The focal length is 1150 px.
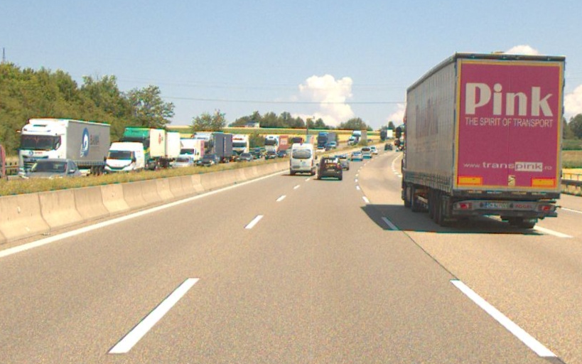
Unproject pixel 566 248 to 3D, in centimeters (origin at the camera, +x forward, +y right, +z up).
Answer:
(2208, 533, -123)

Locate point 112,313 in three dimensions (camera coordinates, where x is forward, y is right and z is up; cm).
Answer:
(1193, -184, -129)

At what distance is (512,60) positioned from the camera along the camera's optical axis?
25.4 metres

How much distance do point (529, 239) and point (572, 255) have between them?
4.32 metres

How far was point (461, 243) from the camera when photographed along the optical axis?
23.1 m

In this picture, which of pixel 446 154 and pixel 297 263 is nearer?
pixel 297 263

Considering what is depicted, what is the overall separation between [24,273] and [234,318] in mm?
5468

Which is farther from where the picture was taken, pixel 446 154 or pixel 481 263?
pixel 446 154

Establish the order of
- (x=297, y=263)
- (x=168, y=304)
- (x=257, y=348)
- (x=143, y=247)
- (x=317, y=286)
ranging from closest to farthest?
1. (x=257, y=348)
2. (x=168, y=304)
3. (x=317, y=286)
4. (x=297, y=263)
5. (x=143, y=247)

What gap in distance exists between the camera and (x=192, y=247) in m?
21.2

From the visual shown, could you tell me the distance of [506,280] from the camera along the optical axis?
15720 millimetres

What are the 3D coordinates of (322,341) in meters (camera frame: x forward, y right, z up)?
(10.17, 0.28, -1.34)

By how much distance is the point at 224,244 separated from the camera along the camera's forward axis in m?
22.2

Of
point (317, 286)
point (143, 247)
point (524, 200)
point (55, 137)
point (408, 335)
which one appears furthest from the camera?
point (55, 137)

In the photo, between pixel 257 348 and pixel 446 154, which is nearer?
pixel 257 348

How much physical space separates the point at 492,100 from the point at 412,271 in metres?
9.42

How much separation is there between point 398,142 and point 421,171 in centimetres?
666

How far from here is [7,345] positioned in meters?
9.74

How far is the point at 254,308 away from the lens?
40.4 ft

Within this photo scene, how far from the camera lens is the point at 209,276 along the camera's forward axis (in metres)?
15.8

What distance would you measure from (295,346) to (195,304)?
3.02 m

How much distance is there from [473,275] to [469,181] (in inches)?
369

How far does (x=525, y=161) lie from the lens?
25.3 meters
